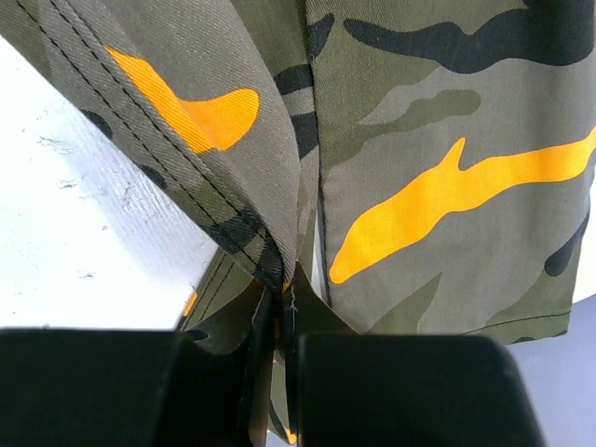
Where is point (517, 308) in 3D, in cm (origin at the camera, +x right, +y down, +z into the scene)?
(16.0, 5.8, 26.5)

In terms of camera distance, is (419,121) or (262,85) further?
(419,121)

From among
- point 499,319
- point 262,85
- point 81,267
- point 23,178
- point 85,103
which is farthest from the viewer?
point 499,319

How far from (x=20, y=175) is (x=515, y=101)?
24.8 cm

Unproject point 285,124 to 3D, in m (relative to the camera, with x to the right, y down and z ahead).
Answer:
(-0.004, -0.036, 0.126)

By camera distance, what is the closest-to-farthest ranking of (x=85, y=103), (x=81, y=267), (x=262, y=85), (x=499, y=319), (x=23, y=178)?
(x=85, y=103) < (x=262, y=85) < (x=23, y=178) < (x=81, y=267) < (x=499, y=319)

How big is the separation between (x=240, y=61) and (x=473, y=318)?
23.9 centimetres

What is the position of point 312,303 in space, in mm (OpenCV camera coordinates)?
(4, 20, 97)

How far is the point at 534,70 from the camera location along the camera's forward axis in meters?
0.184

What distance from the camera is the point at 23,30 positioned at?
3.06 inches

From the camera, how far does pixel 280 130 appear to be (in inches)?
4.87

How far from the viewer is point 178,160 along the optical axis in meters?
0.093

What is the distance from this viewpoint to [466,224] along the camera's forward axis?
226 millimetres

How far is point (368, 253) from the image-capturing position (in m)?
0.221

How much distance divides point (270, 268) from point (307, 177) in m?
0.081

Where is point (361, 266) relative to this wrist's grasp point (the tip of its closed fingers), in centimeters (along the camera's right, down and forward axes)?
(4.5, 0.7, 7.6)

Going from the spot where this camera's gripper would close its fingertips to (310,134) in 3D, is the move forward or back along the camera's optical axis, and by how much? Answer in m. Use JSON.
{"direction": "forward", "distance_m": 0.026}

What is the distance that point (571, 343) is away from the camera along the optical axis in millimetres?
295

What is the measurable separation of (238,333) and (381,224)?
15.3 centimetres

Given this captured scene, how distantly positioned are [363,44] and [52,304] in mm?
208

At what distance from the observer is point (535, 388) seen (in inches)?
11.12

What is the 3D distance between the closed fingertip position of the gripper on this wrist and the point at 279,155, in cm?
4.9

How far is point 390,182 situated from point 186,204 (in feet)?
0.432

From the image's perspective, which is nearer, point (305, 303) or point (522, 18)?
point (305, 303)

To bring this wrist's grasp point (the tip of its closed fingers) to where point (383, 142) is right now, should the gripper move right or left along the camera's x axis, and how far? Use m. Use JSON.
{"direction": "right", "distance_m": 0.050}

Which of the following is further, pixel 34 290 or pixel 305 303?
pixel 34 290

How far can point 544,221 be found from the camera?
22.9 cm
